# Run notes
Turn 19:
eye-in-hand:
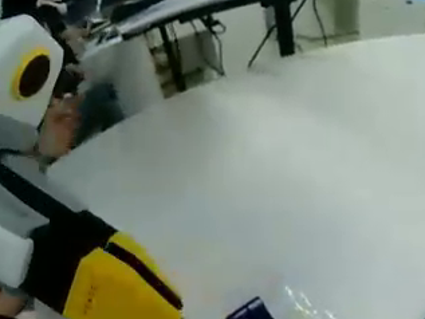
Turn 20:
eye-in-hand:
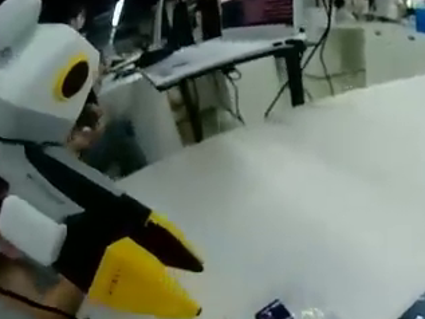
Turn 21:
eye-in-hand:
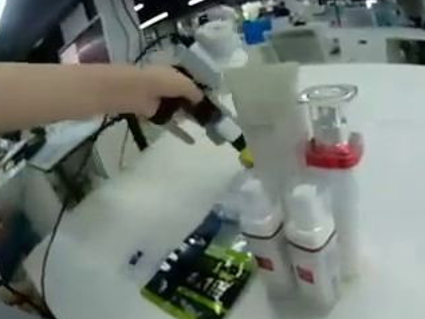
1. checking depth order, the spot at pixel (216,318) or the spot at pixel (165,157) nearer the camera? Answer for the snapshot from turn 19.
the spot at pixel (216,318)
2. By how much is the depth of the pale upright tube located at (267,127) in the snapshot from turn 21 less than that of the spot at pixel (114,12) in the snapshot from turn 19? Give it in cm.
32.5 centimetres
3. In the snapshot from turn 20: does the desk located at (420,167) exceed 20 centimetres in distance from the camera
yes
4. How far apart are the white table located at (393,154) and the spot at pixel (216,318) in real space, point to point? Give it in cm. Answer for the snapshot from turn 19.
17.7 centimetres
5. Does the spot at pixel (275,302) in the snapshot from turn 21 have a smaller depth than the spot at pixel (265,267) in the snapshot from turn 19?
no
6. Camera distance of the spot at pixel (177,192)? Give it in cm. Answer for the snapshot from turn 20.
35.1 centimetres
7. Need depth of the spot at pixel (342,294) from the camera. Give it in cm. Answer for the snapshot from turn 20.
16.4 centimetres
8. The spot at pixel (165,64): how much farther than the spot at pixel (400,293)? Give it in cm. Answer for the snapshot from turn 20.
39.6 centimetres
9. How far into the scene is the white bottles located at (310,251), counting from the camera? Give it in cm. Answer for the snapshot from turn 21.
16.7 centimetres
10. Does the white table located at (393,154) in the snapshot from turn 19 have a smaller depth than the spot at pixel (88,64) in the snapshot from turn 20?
no
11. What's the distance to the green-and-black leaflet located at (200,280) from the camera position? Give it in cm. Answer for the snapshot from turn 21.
27.9 centimetres
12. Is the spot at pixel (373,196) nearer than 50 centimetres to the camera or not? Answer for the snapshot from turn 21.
yes
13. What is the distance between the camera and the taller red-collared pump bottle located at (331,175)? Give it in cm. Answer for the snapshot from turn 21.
17.8 centimetres
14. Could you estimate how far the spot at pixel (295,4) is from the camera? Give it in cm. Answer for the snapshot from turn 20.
41.1 centimetres
